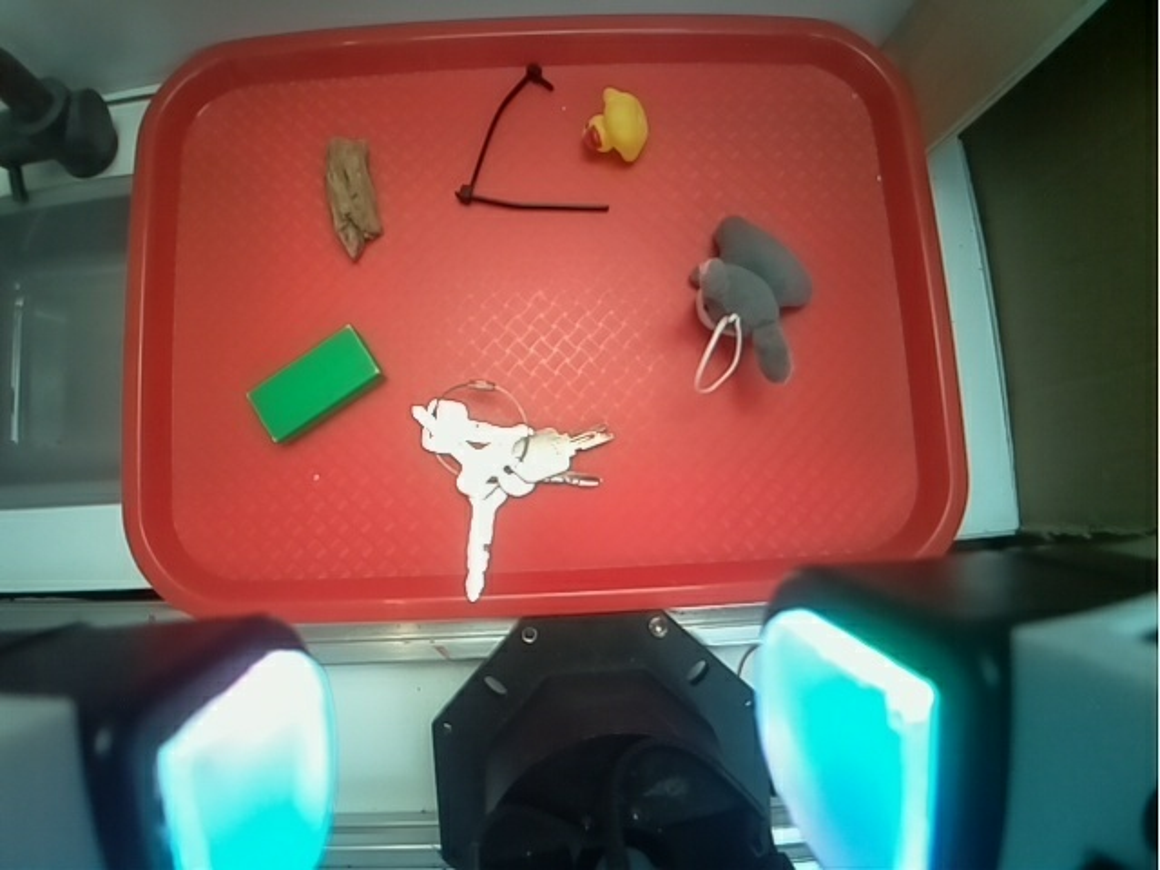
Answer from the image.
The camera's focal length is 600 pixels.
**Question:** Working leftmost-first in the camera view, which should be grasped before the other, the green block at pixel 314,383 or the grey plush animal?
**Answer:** The green block.

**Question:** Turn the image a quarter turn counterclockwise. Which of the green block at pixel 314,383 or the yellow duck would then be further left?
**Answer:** The yellow duck.

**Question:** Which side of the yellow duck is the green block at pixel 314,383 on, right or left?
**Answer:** Left.

